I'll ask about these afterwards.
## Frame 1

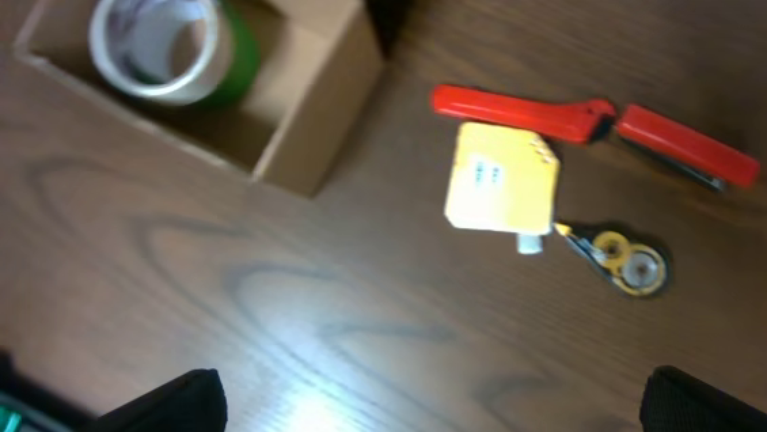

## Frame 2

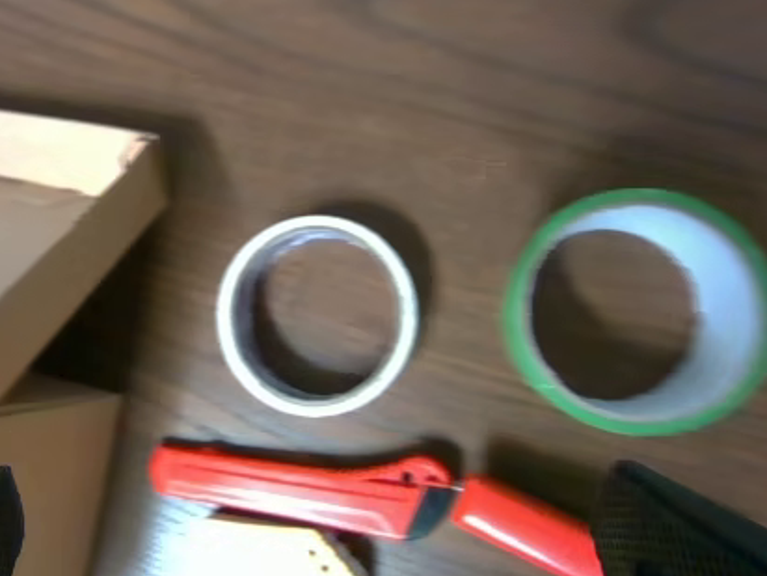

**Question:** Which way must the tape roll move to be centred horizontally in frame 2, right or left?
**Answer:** left

